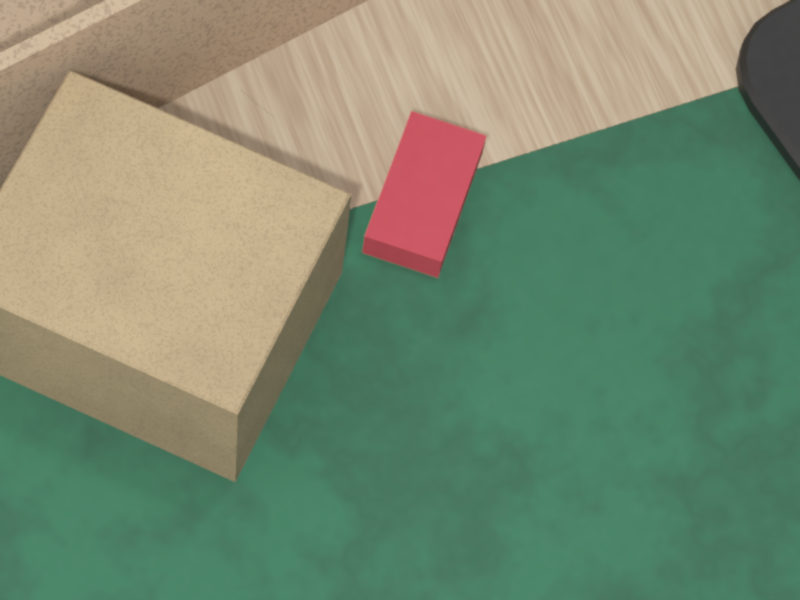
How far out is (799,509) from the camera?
0.799 meters

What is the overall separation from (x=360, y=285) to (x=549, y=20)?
4.61 inches

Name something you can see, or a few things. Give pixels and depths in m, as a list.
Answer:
- box (161,272): 0.749 m

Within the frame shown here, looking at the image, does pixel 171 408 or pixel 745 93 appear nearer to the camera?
pixel 171 408

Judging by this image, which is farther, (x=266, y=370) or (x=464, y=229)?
(x=464, y=229)

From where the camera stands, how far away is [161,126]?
767 millimetres

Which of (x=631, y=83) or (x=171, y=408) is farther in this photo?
(x=631, y=83)

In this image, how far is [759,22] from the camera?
85.5cm

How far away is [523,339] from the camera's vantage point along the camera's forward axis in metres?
0.815

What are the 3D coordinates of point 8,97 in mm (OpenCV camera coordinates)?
(-118, -61, 772)

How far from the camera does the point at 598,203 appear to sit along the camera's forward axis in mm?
835

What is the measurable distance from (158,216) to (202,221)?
1.3 cm

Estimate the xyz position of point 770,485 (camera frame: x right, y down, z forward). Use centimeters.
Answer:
(11.6, 5.8, 80.1)

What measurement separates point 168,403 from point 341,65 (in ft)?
0.502

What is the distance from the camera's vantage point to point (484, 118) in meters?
0.844

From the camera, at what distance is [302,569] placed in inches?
30.70

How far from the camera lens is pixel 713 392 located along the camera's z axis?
0.812m

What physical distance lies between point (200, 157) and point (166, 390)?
7.3cm
